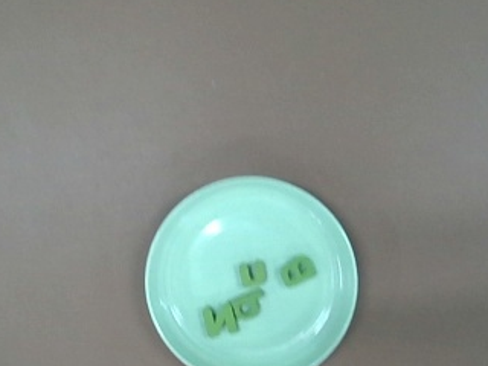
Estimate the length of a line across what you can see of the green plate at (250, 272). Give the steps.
Actual size ≈ 20.1 cm
Opposite edges: (145, 282), (357, 282)
Size in pixels = 357 − 145 = 212 px
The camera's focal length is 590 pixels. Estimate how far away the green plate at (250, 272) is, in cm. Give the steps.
Depth = focal length × actual size ÷ size in pixels = 590 × 20.1 ÷ 212 = 55.9 cm
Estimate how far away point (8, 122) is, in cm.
58.5
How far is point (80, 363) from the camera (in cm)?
60.6
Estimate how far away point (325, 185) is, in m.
0.570
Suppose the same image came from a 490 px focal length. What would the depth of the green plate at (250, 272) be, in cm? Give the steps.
Depth = focal length × actual size ÷ size in pixels = 490 × 20.1 ÷ 212 = 46.5 cm
